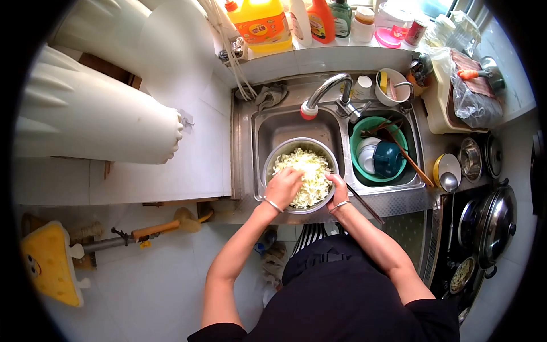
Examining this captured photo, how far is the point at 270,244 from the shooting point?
3.904ft

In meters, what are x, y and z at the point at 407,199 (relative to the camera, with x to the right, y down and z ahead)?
(0.485, 0.092, 0.525)

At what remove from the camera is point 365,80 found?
504mm

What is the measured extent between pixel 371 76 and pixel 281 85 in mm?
364

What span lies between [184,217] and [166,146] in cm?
35.4

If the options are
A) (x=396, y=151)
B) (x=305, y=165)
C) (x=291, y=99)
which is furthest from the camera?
(x=291, y=99)

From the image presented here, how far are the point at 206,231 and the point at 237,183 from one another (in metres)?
0.27

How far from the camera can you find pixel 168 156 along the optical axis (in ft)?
0.64

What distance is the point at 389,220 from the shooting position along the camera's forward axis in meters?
0.99

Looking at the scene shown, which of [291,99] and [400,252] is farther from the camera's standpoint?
[291,99]

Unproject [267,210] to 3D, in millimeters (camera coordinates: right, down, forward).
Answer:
(-25, 80, 389)

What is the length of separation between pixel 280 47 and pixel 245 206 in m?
0.59

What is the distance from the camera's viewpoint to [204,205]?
687 mm

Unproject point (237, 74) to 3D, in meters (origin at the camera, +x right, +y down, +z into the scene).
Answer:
(-0.140, -0.346, 0.515)

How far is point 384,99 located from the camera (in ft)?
1.73

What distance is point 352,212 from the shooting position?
39.0 centimetres

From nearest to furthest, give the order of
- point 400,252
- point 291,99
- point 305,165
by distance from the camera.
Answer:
1. point 400,252
2. point 305,165
3. point 291,99

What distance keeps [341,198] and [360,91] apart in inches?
16.38

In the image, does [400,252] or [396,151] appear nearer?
[400,252]

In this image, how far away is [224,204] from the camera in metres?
0.69

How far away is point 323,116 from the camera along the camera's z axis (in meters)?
0.72

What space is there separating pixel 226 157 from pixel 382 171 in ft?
1.96

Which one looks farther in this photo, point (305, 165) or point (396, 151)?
point (396, 151)
